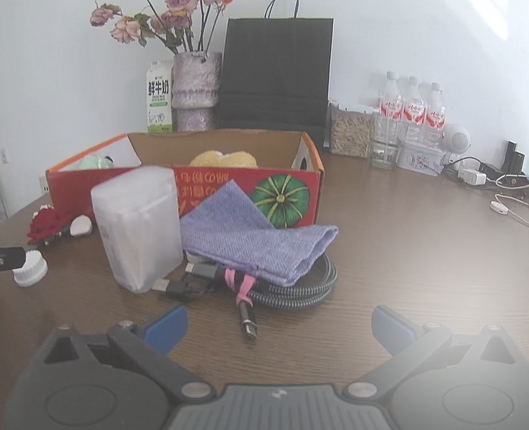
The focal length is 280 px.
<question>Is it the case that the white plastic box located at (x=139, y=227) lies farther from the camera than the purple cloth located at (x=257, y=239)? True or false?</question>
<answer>false</answer>
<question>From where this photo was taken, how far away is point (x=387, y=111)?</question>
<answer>Maybe 599 mm.</answer>
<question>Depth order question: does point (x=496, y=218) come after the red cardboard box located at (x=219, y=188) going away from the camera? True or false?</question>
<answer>true</answer>
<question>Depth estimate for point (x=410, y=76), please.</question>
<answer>Around 601 mm.</answer>
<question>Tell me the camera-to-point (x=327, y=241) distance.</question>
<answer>226 mm, roughly.</answer>
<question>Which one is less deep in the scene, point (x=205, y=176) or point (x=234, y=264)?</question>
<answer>Looks like point (x=234, y=264).</answer>
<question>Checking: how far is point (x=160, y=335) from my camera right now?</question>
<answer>It's roughly 96 mm from the lens.</answer>
